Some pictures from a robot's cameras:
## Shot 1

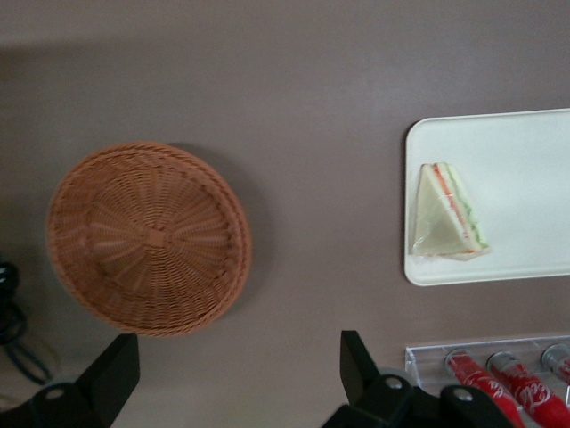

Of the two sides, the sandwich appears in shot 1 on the right.
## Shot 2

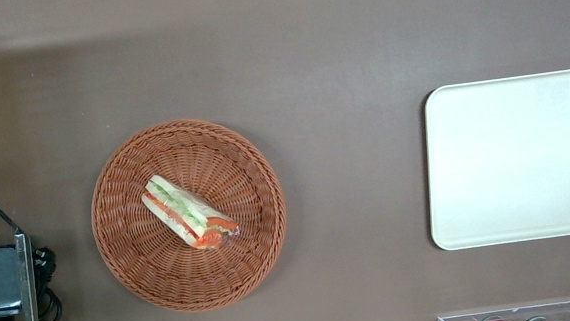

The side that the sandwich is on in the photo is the left.
